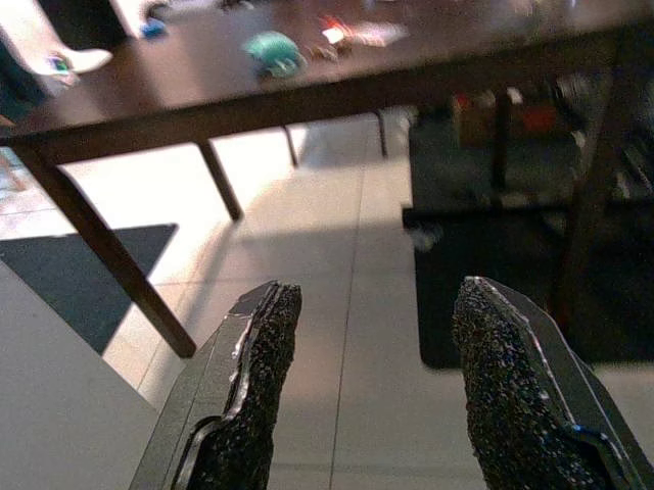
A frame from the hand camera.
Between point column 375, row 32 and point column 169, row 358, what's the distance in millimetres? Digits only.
929

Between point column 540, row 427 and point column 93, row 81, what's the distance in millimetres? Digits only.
1032

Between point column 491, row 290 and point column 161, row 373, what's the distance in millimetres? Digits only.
1144

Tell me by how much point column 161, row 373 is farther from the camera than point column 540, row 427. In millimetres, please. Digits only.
1017

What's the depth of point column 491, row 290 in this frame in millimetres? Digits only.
96

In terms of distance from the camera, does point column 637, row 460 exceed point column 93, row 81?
No.

